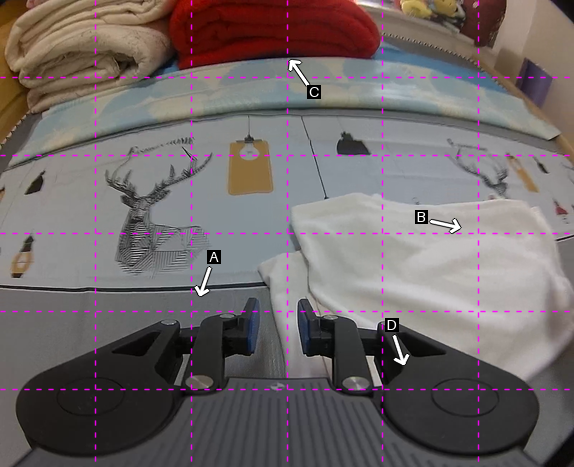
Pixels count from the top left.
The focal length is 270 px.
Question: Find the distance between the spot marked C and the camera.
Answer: 57.4 cm

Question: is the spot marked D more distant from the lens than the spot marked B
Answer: No

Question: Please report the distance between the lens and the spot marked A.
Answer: 26.2 cm

